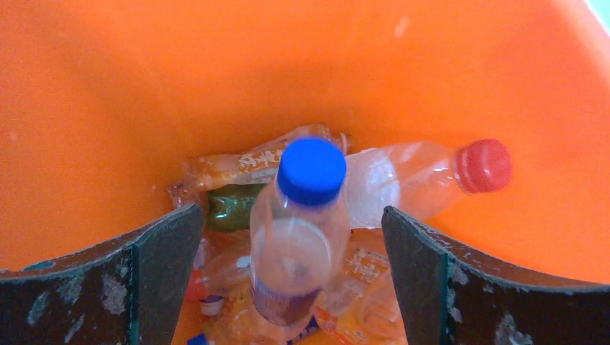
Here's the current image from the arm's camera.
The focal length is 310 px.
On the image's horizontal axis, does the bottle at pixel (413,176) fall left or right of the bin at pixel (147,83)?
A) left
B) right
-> B)
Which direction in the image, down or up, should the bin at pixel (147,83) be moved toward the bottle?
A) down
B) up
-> A)
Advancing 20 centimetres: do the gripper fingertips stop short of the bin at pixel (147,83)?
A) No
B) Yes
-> A)
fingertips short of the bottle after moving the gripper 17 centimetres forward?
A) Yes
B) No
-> B)
